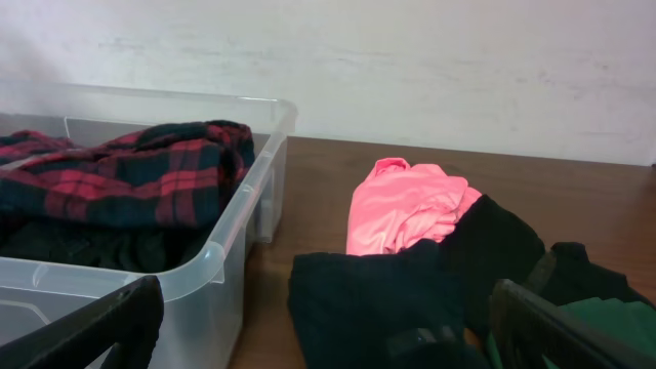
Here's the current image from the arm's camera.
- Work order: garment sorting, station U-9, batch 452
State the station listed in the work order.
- The station listed is U-9.
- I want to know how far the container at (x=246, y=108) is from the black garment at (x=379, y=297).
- ~24.5 centimetres
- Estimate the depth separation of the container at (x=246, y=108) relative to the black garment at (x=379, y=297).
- ~11.9 centimetres
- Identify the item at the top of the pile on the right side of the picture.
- It is a crumpled piece of pink cloth.
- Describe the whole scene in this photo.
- A clear plastic bin holding red and dark plaid fabric sits on a brown wooden surface in front of a white wall. To its right is a loose pile of pink, black and green cloth. Dark gripper fingers show at the bottom edge of the view.
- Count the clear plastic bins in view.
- There is one clear plastic bin.
